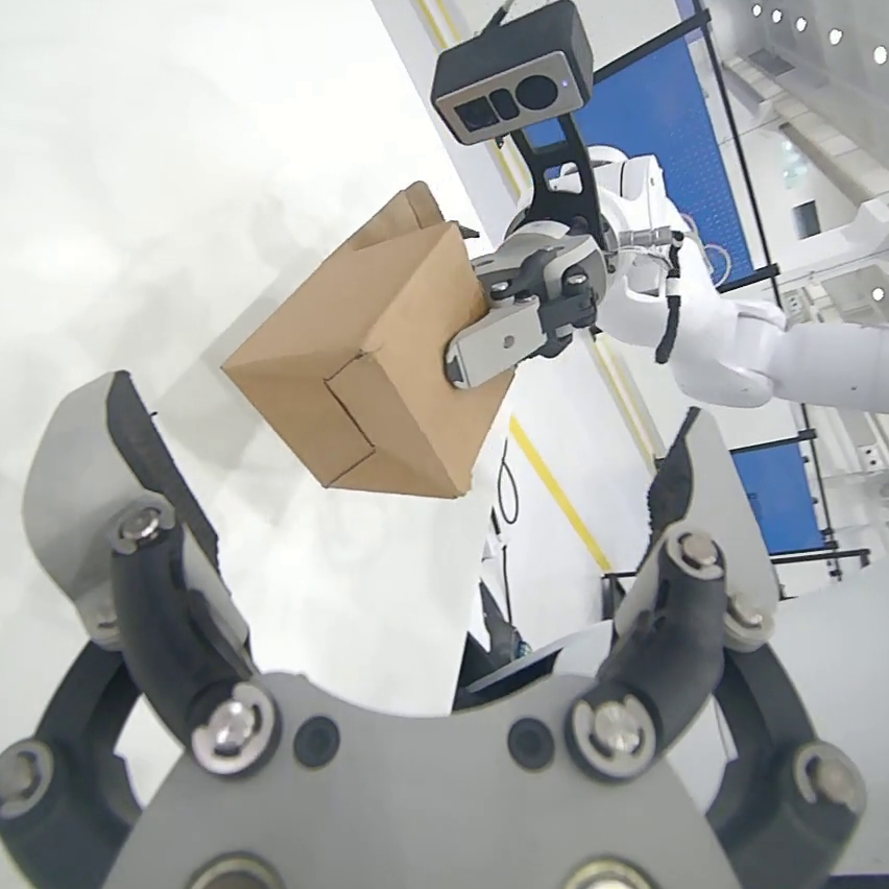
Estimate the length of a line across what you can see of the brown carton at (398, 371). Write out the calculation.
True span ~ 10.6 cm
Endpoints: (301, 461), (483, 295)
Apparent span = sqrt((483 - 301)**2 + (461 - 295)**2) = 246 px
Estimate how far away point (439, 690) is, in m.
0.37
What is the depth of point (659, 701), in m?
0.06
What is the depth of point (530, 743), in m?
0.06
